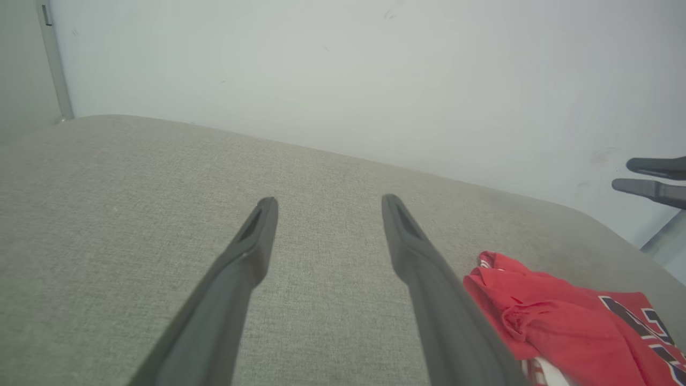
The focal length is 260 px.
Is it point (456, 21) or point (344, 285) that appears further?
point (456, 21)

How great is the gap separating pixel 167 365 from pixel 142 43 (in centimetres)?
70.2

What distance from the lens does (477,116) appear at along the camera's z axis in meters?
0.659

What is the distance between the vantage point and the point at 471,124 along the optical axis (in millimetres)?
668

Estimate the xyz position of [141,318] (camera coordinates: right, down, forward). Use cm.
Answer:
(-13.4, 9.0, 17.0)

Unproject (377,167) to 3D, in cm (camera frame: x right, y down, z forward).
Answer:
(6.3, -2.9, 47.0)

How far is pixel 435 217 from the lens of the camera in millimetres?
367

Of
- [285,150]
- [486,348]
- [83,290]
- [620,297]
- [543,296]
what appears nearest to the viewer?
[486,348]

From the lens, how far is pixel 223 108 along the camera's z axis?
0.618 m

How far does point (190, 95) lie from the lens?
0.599m

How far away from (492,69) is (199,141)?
637mm

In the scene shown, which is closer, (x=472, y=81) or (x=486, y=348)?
(x=486, y=348)

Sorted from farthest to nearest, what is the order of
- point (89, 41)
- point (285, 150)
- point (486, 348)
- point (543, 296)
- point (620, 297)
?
point (89, 41) > point (285, 150) > point (620, 297) > point (543, 296) > point (486, 348)

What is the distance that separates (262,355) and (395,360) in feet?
0.320

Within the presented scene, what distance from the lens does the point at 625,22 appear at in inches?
22.26

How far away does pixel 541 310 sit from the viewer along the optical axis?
0.679 feet

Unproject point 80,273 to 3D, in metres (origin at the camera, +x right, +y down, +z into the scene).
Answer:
(-0.190, 0.065, 0.182)

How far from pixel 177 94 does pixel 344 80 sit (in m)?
0.383

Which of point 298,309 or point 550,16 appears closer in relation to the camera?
point 298,309

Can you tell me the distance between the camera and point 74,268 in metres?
0.183

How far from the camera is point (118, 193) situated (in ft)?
0.839

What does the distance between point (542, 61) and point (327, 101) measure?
517 millimetres

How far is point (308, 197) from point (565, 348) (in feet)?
0.914
